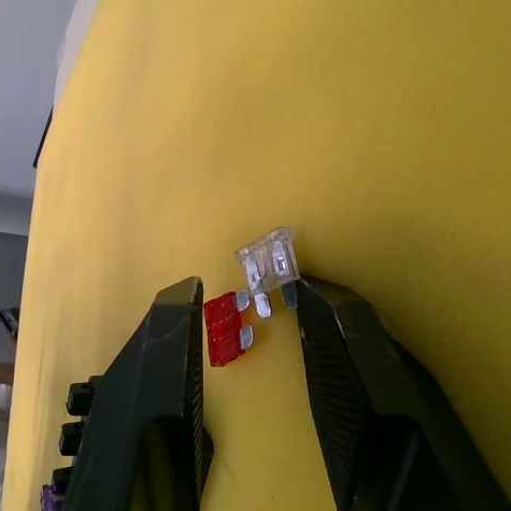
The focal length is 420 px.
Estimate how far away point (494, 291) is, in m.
0.065
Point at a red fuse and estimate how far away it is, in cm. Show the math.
Pixel: (221, 329)
Opposite edges: (225, 293), (232, 361)
Apparent span = √((232 - 225)² + (361 - 293)²) = 68 px
Actual span ≈ 1.8 cm
Distance = focal length × actual span / apparent span = 420 × 1.8 / 68 = 11.1 cm
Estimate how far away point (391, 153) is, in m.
0.083
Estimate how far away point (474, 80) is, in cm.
7.1
